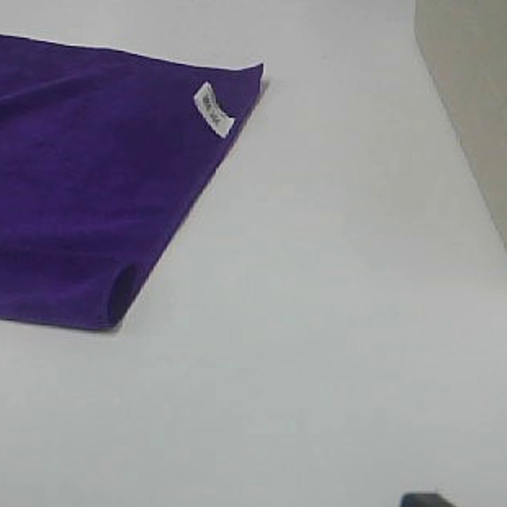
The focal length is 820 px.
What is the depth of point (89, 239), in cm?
49.2
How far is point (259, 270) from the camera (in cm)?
46.8
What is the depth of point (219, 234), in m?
0.492
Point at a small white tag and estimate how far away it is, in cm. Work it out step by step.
Pixel: (216, 118)
Endpoints: (199, 90), (228, 133)
Apparent size = sqrt((228 - 199)^2 + (133 - 90)^2) = 52 px
Physical size ≈ 3.6 cm
Depth = focal length * physical size / apparent size = 820 * 3.6 / 52 = 56.8 cm
